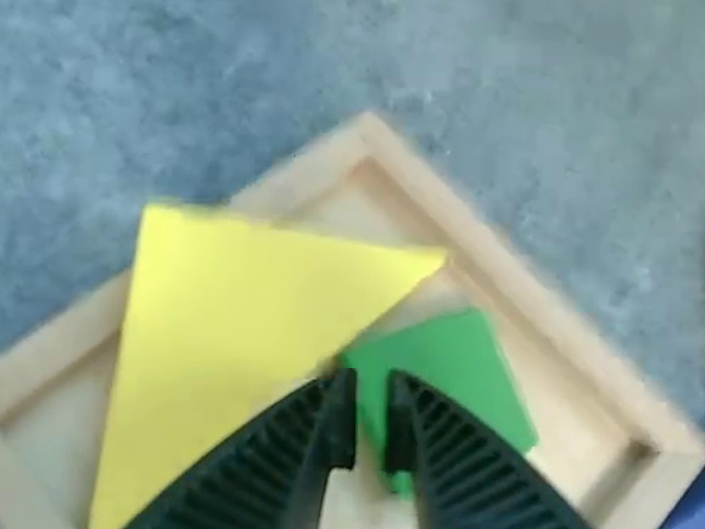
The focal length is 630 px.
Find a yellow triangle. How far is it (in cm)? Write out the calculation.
Location: (241, 302)
Endpoints: (138, 244), (261, 393)
Span in pixels = √((261 − 138)² + (393 − 244)²) = 193 px
Real span ≈ 3.9 cm
Depth = focal length × real span / span in pixels = 630 × 3.9 / 193 = 12.7 cm
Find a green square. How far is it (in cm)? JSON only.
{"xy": [449, 350], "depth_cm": 14.1}
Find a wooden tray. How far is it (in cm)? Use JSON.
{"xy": [17, 427], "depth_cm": 12.5}
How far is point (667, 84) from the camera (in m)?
0.199
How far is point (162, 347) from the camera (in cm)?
12.4
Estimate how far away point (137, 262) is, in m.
0.126
